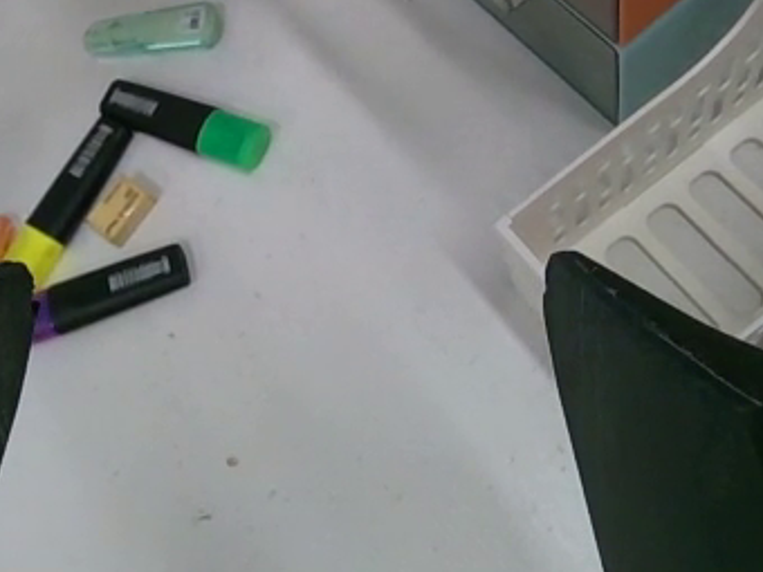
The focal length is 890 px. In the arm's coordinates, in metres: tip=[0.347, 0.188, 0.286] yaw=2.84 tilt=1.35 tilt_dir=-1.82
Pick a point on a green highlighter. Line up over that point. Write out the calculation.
Green highlighter: at (191, 25)
Spot straight below the gripper: (478, 476)
Error right in the picture ≈ -0.134 m
Error up in the picture ≈ 0.244 m
Picture right, in the arm's axes = (cos(yaw), sin(yaw)) = (cos(2.84), sin(2.84)) = (-0.955, 0.297)
Picture up, in the arm's axes = (-sin(yaw), cos(yaw)) = (-0.297, -0.955)
Move = error right × picture right + error up × picture up = -0.134 × (-0.955, 0.297) + 0.244 × (-0.297, -0.955) = (0.056, -0.273) m
New position = tip + move = (0.347, 0.188) + (0.056, -0.273) = (0.403, -0.085) m
Distance to move = √(0.056² + (-0.273)²) = 0.279 m
Lined up before moving (within 0.02 m)? 0.279 ≥ 0.02, so no
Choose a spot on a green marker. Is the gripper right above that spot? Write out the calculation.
Green marker: at (221, 137)
Spot straight below the gripper: (478, 476)
Error right in the picture ≈ -0.114 m
Error up in the picture ≈ 0.170 m
Picture right, in the arm's axes = (cos(yaw), sin(yaw)) = (cos(2.84), sin(2.84)) = (-0.955, 0.297)
Picture up, in the arm's axes = (-sin(yaw), cos(yaw)) = (-0.297, -0.955)
Move = error right × picture right + error up × picture up = -0.114 × (-0.955, 0.297) + 0.170 × (-0.297, -0.955) = (0.058, -0.196) m
New position = tip + move = (0.347, 0.188) + (0.058, -0.196) = (0.405, -0.008) m
Distance to move = √(0.058² + (-0.196)²) = 0.204 m
Lined up (within 0.02 m)? 0.204 ≥ 0.02, so no
